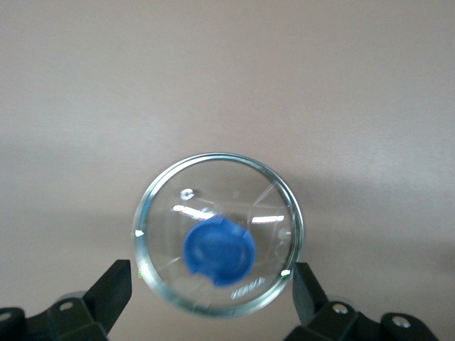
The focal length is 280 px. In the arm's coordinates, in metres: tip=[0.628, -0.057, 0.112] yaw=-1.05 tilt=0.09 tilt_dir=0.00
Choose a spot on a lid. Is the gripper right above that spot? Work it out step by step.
Lid: at (218, 224)
Where the gripper would land: (213, 252)
Error right in the picture: about 0.005 m
Error up in the picture: about 0.023 m
Picture right, in the arm's axes = (cos(yaw), sin(yaw)) = (cos(-1.05), sin(-1.05)) = (0.498, -0.867)
Picture up, in the arm's axes = (-sin(yaw), cos(yaw)) = (0.867, 0.498)
Move = error right * picture right + error up * picture up = 0.005 * (0.498, -0.867) + 0.023 * (0.867, 0.498) = (0.022, 0.007) m
Target = tip + move = (0.628, -0.057) + (0.022, 0.007) = (0.650, -0.050) m
Length of the move = sqrt(0.022^2 + 0.007^2) = 0.023 m
Lined up (within 0.02 m)? 0.023 >= 0.02, so no
